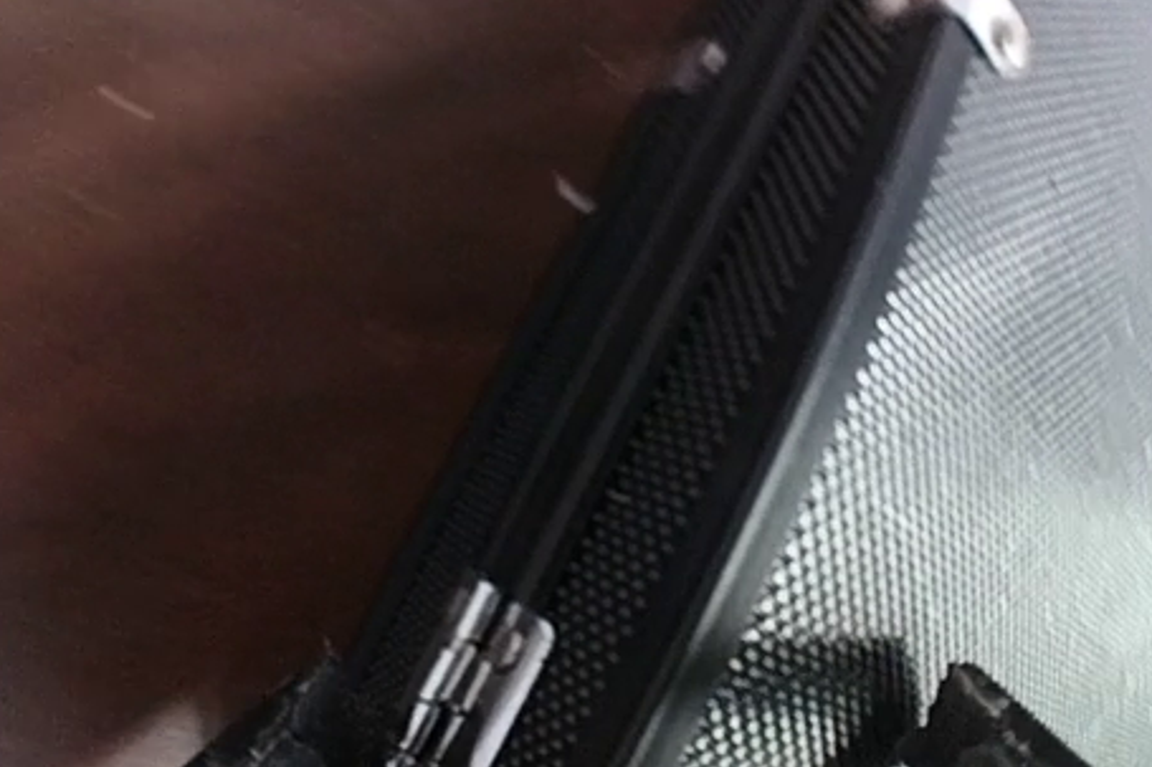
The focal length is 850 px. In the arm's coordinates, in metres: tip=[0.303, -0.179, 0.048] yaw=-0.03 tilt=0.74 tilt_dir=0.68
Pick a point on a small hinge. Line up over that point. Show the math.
Small hinge: pixel (489, 649)
Where the gripper would land: (640, 718)
Error right in the picture ≈ -0.019 m
Error up in the picture ≈ 0.014 m
Picture right, in the arm's axes = (cos(yaw), sin(yaw)) = (cos(-0.03), sin(-0.03)) = (1.000, -0.030)
Picture up, in the arm's axes = (-sin(yaw), cos(yaw)) = (0.030, 1.000)
Move = error right × picture right + error up × picture up = -0.019 × (1.000, -0.030) + 0.014 × (0.030, 1.000) = (-0.019, 0.015) m
Goal = tip + move = (0.303, -0.179) + (-0.019, 0.015) = (0.284, -0.164) m
Length of the move = √((-0.019)² + 0.015²) = 0.024 m
Lined up before moving (within 0.02 m)? 0.024 ≥ 0.02, so no
